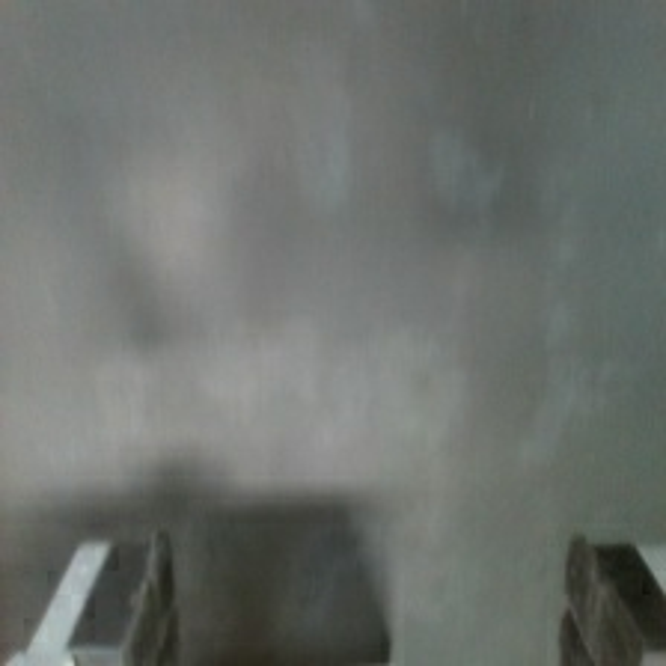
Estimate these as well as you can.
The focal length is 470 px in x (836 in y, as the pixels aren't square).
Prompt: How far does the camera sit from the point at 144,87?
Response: Estimated at 8.4 centimetres.

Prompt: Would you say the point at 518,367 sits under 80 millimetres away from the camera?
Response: No.

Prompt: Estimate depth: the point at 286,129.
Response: It's about 9.0 centimetres away.

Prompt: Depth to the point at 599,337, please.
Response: It's roughly 11.6 centimetres from the lens.

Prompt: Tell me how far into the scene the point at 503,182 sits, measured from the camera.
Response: That's 10.1 centimetres.

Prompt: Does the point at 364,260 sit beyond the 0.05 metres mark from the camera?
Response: Yes.

